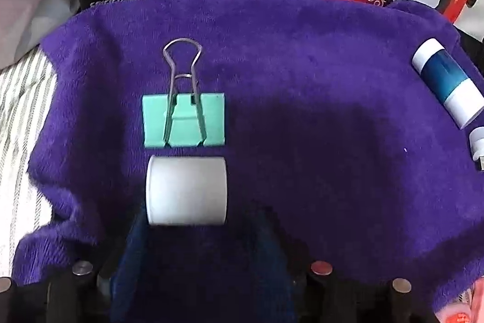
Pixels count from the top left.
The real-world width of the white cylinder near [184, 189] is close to 3.1 cm.
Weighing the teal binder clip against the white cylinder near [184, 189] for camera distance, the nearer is the white cylinder.
